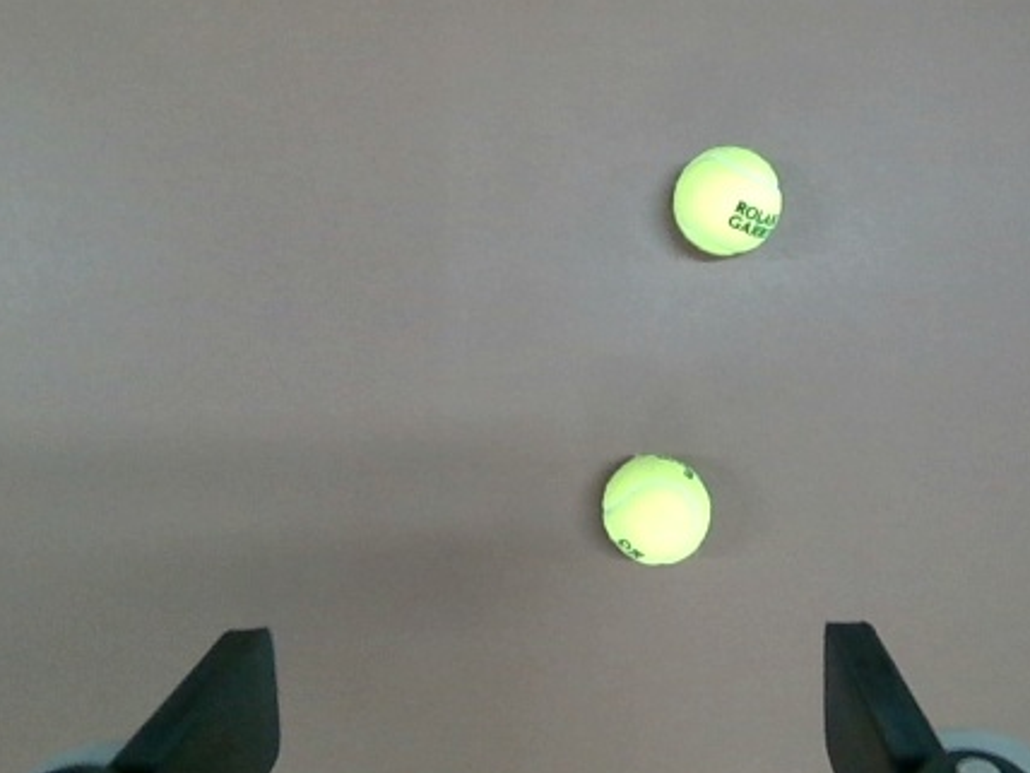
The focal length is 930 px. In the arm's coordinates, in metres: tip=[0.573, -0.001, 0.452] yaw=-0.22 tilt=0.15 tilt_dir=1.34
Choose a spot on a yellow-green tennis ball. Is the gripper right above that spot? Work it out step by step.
Yellow-green tennis ball: pixel (658, 509)
Spot straight below the gripper: (588, 414)
Error right in the image ≈ 0.042 m
Error up in the image ≈ -0.052 m
Image right, in the arm's axes = (cos(yaw), sin(yaw)) = (cos(-0.22), sin(-0.22)) = (0.976, -0.218)
Image up, in the arm's axes = (-sin(yaw), cos(yaw)) = (0.218, 0.976)
Move = error right · image right + error up · image up = 0.042 · (0.976, -0.218) + (-0.052) · (0.218, 0.976) = (0.030, -0.060) m
Goal = tip + move = (0.573, -0.001) + (0.030, -0.060) = (0.603, -0.061) m
Distance to move = √(0.030² + (-0.060)²) = 0.067 m
Lined up (within 0.02 m)? 0.067 ≥ 0.02, so no
